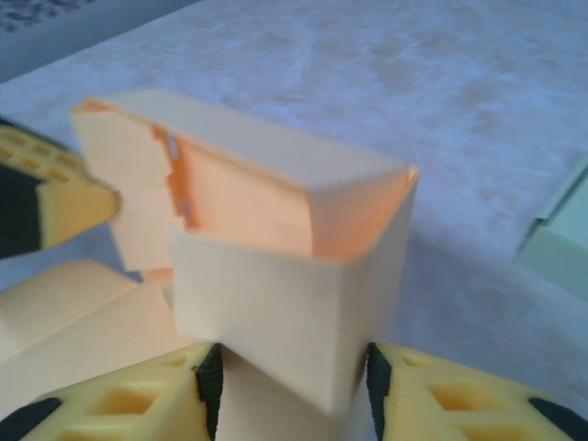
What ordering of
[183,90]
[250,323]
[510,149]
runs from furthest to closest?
[183,90]
[510,149]
[250,323]

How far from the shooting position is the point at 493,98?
36.3 centimetres

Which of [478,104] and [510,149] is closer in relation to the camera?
[510,149]

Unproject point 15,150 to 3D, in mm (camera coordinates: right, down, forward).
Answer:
(-131, -35, 168)

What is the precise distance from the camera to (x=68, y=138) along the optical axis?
0.398 m

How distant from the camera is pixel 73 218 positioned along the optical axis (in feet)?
0.579

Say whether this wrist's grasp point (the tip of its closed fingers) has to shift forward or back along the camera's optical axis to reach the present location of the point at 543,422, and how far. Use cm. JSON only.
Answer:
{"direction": "back", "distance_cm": 3.7}

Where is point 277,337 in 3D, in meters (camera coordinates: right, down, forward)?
(-0.004, 0.027, 0.087)

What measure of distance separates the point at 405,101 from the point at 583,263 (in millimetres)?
228

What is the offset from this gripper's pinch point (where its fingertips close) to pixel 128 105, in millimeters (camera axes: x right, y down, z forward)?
(-76, -89, 70)

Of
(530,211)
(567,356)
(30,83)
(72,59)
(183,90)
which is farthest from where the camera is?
(72,59)

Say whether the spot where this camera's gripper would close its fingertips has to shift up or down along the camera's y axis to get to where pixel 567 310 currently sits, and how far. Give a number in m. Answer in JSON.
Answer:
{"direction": "down", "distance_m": 0.020}

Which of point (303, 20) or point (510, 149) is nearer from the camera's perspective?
point (510, 149)

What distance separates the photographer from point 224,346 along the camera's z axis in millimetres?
95

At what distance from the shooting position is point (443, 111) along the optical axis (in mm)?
358

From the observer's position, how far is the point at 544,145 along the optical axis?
31.6 cm

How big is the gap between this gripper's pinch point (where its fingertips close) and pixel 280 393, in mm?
12

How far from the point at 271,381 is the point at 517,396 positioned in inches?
2.26

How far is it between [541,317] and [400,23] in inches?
16.38

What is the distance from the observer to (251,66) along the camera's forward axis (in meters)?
0.452

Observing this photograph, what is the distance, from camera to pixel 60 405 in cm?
6.2

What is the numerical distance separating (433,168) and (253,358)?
0.269m

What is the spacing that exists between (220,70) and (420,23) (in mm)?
271

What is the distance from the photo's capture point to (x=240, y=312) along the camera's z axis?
0.088 m

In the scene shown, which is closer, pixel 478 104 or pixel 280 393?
pixel 280 393

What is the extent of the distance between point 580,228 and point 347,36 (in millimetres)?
373

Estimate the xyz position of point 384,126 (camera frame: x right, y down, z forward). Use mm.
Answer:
(89, -96, 354)
